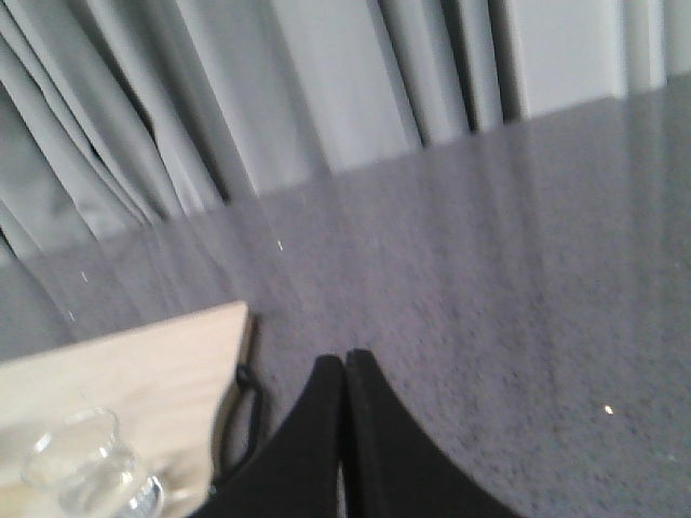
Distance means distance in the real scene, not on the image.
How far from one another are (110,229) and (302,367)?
511mm

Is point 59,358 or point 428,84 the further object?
point 428,84

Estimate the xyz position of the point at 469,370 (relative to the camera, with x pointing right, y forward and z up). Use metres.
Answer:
(0.077, 0.344, -0.080)

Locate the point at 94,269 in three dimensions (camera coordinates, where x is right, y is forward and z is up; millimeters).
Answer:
(-322, 672, -28)

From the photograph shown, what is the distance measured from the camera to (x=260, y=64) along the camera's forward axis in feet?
2.276

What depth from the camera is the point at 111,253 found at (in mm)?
707

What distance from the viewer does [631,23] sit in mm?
670

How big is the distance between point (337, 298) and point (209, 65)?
0.383m

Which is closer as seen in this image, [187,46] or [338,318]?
[338,318]

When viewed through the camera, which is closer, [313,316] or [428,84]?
[313,316]

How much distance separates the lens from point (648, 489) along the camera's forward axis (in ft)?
0.816

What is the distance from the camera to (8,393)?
448mm

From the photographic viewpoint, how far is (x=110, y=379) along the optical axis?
0.426 metres

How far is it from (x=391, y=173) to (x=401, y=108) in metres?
0.096

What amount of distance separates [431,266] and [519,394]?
166 millimetres

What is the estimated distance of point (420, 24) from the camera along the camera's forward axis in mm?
673

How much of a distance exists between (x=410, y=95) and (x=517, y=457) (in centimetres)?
54.6

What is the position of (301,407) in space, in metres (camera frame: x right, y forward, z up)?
(-0.008, 0.089, -0.027)

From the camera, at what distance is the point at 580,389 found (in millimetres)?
308

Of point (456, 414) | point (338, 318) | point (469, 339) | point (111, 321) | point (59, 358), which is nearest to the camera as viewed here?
point (456, 414)

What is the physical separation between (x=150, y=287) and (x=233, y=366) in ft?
0.793

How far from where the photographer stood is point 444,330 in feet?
1.260

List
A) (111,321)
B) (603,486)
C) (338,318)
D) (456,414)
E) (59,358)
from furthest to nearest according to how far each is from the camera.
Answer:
(111,321) → (59,358) → (338,318) → (456,414) → (603,486)
